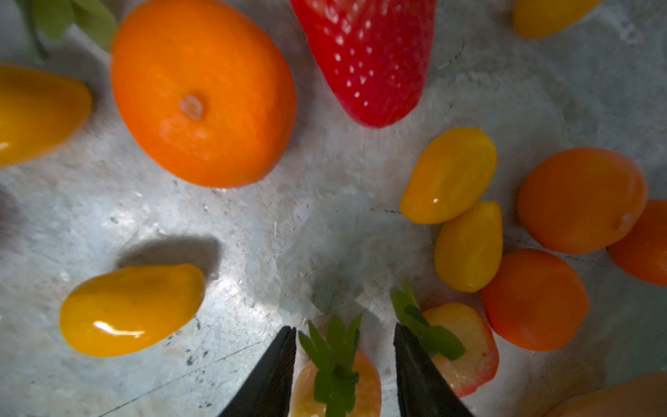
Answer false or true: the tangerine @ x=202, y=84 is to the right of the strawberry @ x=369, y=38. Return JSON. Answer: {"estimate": "false"}
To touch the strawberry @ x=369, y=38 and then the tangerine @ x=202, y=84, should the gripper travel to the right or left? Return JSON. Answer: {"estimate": "left"}
